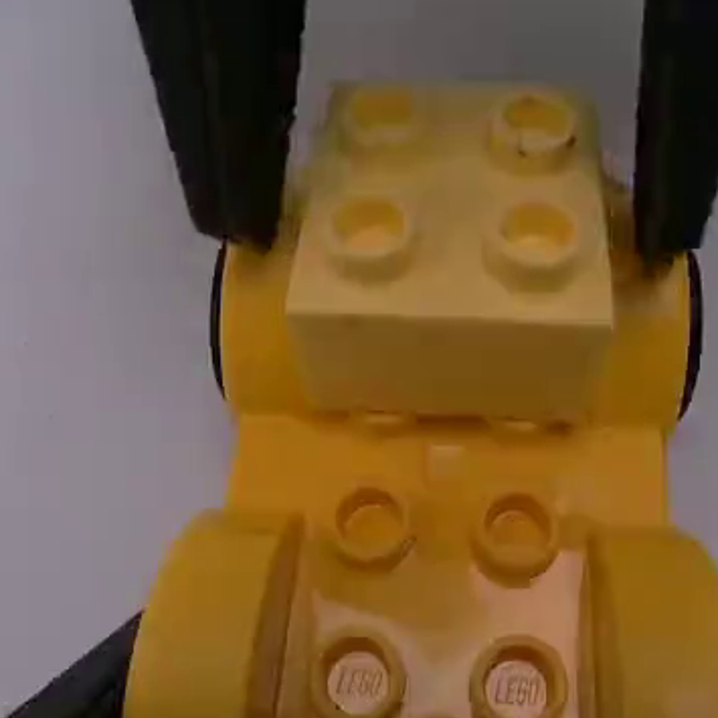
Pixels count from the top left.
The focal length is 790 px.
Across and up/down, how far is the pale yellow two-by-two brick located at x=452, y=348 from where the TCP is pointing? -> Right by 1 mm; up by 36 mm.
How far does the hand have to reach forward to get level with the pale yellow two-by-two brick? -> 7 mm.
